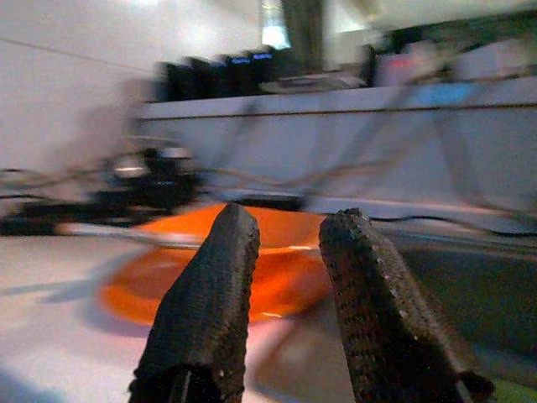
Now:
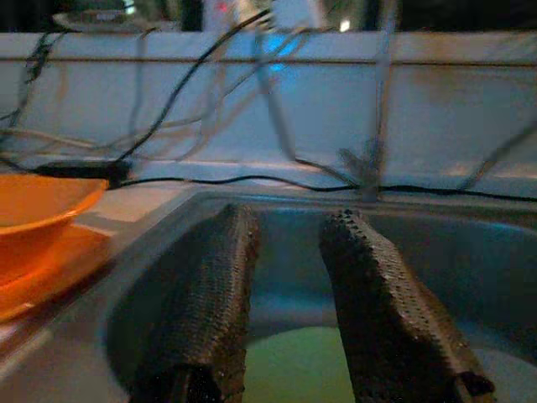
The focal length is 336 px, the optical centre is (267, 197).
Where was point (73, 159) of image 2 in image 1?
[261, 193]
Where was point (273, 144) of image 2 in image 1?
[446, 186]
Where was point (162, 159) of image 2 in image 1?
[336, 196]
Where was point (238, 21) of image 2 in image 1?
[418, 75]
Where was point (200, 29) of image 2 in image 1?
[377, 85]
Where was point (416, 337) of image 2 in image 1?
on the gripper
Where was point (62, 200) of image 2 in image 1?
[284, 225]
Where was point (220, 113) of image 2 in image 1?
[393, 156]
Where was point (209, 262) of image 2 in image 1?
on the gripper
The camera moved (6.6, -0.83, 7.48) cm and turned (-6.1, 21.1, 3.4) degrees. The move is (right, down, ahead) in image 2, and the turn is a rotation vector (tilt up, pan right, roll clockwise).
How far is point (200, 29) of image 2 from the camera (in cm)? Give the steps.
Match in image 1: (377, 85)
Lens distortion: small
With the camera's turn undone = (377, 85) rotated by (6.1, -21.1, -3.4) degrees = (244, 47)
Disparity in x = 244 - 200 = 44 px
Pixels from centre = 244 - 267 = -23 px
Depth = (focal length × move right - pixels from centre × move ahead) / disparity = (336 × 6.6 - (-23) × 7.48) / 44 = (2217.6 - (-172.04)) / 44 = 2389.64 / 44 = 54.3 cm
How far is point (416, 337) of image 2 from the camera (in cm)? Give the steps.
Match in image 1: it moves with the camera, so can't triangulate
Depth ≈ 5.8 cm
